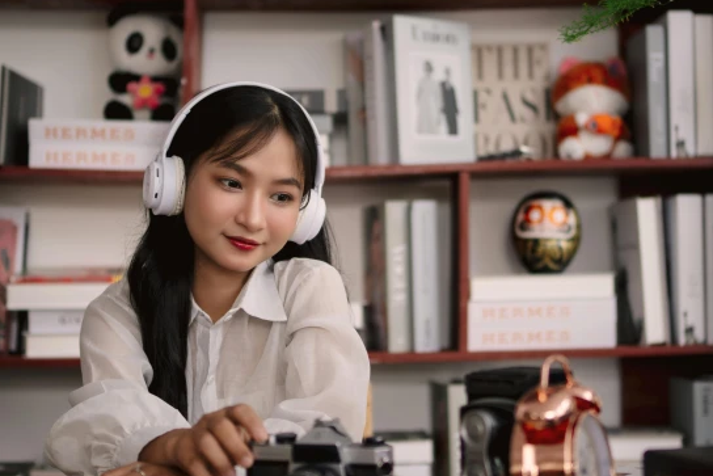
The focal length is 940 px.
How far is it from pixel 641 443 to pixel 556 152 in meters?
0.70

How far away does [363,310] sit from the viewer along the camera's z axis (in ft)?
7.07

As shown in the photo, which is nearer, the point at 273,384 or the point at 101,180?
the point at 273,384

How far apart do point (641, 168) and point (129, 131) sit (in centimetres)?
112

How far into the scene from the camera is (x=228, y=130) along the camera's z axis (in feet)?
4.09

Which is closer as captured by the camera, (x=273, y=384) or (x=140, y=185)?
(x=273, y=384)

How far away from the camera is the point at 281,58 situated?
91.0 inches

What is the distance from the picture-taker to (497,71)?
2255 mm

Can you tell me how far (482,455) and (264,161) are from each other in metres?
0.59

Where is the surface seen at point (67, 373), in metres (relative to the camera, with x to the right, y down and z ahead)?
(-0.68, 0.32, 2.27)

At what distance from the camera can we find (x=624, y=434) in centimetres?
209

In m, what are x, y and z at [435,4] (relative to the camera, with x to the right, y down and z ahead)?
(0.19, -0.55, 2.21)

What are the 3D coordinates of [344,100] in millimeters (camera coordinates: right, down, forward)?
(-29, -323, 2202)

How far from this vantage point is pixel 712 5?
7.16 feet

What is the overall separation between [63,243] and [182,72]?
52 cm

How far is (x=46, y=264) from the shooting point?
228 centimetres

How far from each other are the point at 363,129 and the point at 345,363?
1072 millimetres

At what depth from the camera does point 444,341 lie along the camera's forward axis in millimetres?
2138

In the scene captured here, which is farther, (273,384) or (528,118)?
(528,118)

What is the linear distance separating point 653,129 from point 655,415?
0.71 metres

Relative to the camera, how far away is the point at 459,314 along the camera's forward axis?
2.05 meters
